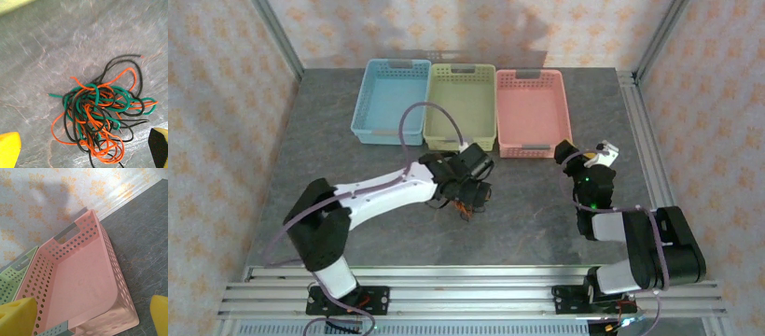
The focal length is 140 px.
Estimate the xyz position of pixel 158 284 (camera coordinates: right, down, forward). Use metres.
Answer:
(0.112, 0.049, 0.199)

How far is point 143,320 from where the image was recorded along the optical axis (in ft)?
0.590

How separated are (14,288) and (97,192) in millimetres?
457

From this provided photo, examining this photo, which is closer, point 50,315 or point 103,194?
point 50,315

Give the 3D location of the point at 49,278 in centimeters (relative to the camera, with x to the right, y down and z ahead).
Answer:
(-9.5, 7.4, 38.9)

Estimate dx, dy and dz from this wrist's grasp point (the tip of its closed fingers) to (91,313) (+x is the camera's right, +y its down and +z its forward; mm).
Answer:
(1, 28, 44)

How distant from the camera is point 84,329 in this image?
16.8 centimetres

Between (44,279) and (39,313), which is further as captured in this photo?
(44,279)

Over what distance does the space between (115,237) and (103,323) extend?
0.783ft

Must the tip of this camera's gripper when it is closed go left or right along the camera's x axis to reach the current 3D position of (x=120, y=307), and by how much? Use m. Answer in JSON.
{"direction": "right", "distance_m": 0.033}

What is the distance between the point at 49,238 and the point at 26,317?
464 millimetres

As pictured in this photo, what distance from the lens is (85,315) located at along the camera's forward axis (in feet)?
0.460

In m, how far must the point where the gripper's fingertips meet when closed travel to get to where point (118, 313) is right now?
0.076

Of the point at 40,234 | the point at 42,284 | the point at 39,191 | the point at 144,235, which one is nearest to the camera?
the point at 144,235

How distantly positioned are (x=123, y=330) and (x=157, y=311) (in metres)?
0.122

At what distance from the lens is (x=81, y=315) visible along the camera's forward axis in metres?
0.144

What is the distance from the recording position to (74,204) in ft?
1.508

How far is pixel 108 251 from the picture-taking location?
0.199 m

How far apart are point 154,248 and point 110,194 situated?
10.64 inches

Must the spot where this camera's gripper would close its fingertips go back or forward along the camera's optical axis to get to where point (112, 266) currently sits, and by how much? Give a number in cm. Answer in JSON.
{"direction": "forward", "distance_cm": 8.5}

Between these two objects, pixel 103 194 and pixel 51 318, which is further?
pixel 103 194

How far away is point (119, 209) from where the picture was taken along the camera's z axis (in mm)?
457

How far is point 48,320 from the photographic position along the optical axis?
299 mm

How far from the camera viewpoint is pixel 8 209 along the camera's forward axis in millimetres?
463

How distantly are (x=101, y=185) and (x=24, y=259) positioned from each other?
0.354 m

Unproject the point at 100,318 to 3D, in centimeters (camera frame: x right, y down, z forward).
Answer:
(1.9, 7.5, 15.5)

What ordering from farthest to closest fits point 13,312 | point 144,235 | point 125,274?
point 144,235
point 125,274
point 13,312
